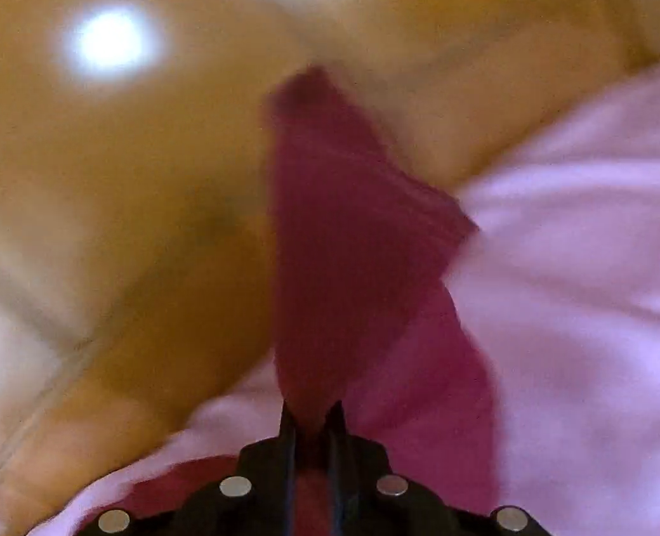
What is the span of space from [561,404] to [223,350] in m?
0.350

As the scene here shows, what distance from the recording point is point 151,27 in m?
0.265

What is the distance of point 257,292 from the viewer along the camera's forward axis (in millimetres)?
400

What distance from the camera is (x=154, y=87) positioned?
291 millimetres

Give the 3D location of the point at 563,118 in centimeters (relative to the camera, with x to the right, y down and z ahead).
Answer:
(25.4, -16.9, 35.0)

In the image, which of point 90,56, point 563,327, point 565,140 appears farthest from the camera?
point 565,140

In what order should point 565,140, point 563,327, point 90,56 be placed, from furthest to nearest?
point 565,140, point 90,56, point 563,327

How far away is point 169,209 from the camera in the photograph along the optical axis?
0.344 m

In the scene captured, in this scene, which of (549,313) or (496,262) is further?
(496,262)

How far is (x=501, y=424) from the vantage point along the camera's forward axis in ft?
0.640

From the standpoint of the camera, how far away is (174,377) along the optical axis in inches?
16.83

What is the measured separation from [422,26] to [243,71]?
0.167 metres

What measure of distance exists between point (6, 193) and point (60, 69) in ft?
0.448

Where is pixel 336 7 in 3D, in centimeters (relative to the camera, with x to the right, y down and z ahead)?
(0.9, -22.9, 28.9)

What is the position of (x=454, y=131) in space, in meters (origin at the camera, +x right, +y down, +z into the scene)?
(0.124, -0.138, 0.361)

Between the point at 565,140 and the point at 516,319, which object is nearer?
the point at 516,319

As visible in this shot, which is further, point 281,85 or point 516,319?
point 281,85

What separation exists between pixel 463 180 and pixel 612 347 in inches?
9.68

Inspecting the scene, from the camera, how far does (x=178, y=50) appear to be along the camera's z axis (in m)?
0.281

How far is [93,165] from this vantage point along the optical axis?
1.008ft

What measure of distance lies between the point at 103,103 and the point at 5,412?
1.507ft

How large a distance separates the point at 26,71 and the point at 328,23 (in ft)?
0.913

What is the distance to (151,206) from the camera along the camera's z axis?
339mm
